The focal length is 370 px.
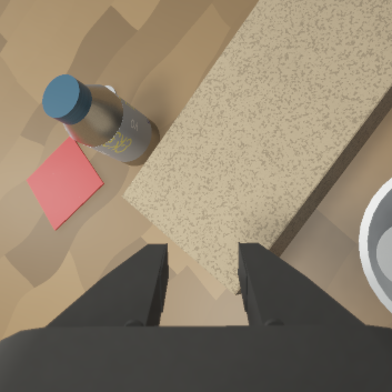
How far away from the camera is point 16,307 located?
1.140ft

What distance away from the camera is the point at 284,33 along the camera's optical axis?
0.237 meters

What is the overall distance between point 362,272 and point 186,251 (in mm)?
117

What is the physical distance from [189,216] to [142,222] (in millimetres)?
84

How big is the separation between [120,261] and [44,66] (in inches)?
8.98

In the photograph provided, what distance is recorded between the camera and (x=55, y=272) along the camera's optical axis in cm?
33.8

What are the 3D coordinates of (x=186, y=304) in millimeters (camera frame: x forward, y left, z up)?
(286, 7, -84)

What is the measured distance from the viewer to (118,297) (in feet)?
0.373

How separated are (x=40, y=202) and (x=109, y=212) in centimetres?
7.9

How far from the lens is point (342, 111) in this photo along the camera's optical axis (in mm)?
215

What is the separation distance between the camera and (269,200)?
222mm

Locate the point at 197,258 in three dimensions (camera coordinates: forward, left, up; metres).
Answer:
(0.233, -0.001, -0.039)

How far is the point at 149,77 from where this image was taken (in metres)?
0.337

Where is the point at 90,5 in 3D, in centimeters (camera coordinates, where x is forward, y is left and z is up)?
(38.0, 10.9, 19.5)

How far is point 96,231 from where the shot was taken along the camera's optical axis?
0.329m

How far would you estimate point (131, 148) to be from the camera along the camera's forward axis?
0.291 m
